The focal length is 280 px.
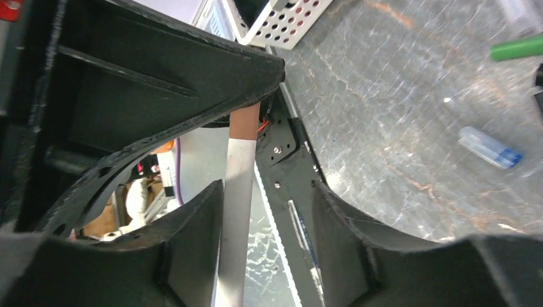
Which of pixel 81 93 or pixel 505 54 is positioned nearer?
pixel 81 93

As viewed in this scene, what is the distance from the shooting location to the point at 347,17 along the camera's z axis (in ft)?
1.039

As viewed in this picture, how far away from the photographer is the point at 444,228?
0.810 feet

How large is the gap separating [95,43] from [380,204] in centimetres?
28.1

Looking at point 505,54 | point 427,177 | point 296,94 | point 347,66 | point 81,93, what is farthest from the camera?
point 296,94

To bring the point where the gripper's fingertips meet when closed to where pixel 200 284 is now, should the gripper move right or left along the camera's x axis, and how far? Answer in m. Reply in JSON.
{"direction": "left", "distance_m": 0.021}

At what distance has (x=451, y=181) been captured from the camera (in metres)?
0.241

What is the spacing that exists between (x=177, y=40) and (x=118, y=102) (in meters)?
0.034

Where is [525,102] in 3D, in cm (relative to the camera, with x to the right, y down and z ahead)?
(18.8, -3.8, 20.2)

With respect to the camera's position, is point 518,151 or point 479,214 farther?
point 479,214

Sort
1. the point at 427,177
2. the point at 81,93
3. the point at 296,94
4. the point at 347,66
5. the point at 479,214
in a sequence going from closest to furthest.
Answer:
the point at 81,93 → the point at 479,214 → the point at 427,177 → the point at 347,66 → the point at 296,94

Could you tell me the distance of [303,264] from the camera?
384 mm

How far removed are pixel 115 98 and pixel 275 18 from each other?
25.6 cm

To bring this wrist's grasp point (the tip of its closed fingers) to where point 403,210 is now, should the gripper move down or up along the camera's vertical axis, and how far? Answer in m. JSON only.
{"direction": "down", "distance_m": 0.039}

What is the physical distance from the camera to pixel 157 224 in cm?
8.7

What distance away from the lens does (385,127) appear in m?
0.287

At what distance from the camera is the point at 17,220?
0.096 m

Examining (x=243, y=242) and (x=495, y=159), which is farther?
(x=495, y=159)

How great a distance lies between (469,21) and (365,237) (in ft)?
0.804

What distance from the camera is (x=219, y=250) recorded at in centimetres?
12.2

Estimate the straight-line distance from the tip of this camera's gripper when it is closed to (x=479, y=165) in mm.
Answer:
189

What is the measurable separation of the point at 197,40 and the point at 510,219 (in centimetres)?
25.5

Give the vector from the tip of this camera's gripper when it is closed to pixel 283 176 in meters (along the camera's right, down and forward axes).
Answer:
(0.022, 0.015, 0.257)

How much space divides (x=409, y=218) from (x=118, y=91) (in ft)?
0.884

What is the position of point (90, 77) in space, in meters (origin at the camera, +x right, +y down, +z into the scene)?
(-0.070, -0.030, 0.107)

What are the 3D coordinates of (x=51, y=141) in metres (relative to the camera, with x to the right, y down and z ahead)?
(-0.080, -0.005, 0.100)

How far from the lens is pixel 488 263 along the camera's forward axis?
0.106 ft
